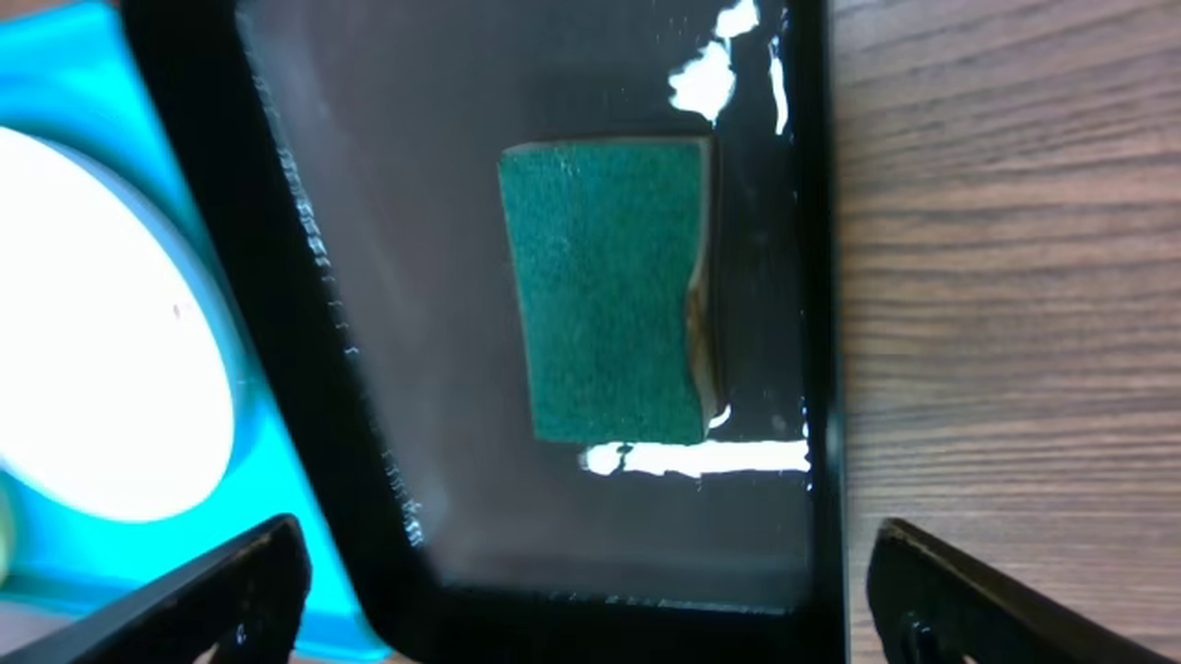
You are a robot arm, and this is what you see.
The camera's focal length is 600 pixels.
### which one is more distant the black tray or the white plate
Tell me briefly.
The white plate, it's more distant.

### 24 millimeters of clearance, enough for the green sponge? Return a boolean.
false

